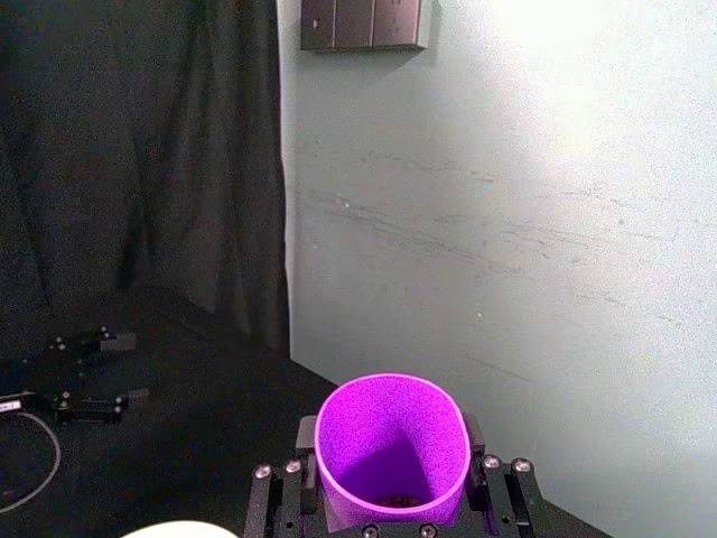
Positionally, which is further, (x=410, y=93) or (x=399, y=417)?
(x=410, y=93)

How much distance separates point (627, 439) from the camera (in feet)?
2.19

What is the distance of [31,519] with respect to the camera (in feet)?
1.36

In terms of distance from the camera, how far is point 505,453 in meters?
0.81

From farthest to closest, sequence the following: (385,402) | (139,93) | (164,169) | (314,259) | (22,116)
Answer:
(314,259) > (164,169) > (139,93) > (22,116) > (385,402)

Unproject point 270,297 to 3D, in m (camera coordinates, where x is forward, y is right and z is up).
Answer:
(1.018, -0.201, -0.064)

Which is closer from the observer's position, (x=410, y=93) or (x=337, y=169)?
(x=410, y=93)

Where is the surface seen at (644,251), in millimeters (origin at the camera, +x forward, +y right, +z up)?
(598, 392, 25)

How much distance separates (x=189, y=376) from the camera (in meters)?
0.61

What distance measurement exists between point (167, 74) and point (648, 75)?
77.7 centimetres

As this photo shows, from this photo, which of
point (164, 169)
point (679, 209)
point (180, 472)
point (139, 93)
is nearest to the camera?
point (180, 472)

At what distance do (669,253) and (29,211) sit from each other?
98.7 cm

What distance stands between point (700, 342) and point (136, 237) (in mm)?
952

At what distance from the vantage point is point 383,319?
3.010 feet

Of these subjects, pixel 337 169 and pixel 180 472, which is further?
pixel 337 169

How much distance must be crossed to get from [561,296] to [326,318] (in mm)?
525

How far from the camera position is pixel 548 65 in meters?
0.62

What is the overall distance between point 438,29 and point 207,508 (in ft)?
2.42

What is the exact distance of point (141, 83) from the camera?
794mm

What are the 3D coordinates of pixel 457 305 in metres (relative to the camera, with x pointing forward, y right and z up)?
(0.800, 0.181, -0.065)

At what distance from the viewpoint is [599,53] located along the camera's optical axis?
1.902 feet

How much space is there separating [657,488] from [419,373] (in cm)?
41.8

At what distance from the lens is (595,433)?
696 millimetres
